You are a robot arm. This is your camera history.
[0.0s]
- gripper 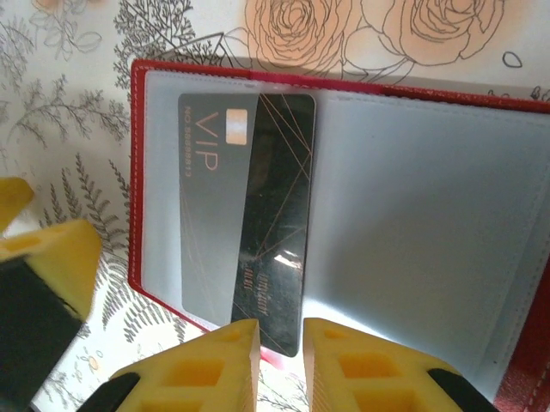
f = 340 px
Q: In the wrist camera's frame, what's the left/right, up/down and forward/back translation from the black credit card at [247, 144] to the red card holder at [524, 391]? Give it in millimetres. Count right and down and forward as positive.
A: (74, 69, -26)
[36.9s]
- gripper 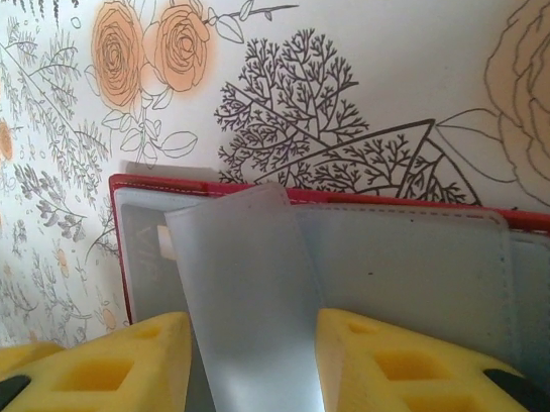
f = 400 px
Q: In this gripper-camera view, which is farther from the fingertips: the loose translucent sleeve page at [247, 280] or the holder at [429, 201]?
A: holder
